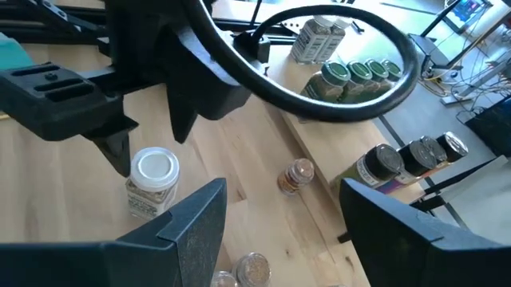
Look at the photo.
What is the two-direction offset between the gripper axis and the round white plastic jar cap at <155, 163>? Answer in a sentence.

The sideways and vertical offset from the gripper's axis to the round white plastic jar cap at <155, 163> is 11.2 centimetres to the left and 5.0 centimetres down.

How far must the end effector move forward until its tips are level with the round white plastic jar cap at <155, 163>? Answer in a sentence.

Measured along the approach axis, the fingertips are short of the round white plastic jar cap at <155, 163> by 13.1 centimetres.

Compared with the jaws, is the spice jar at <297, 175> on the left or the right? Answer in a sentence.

The lateral correction needed for the spice jar at <297, 175> is to the right.

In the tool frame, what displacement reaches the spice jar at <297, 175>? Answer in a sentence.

In the end effector's own frame, reaching the spice jar at <297, 175> takes a move of 4.3 centimetres to the right, 11.9 centimetres down and 24.1 centimetres forward.

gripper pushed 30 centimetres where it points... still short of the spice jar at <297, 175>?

no

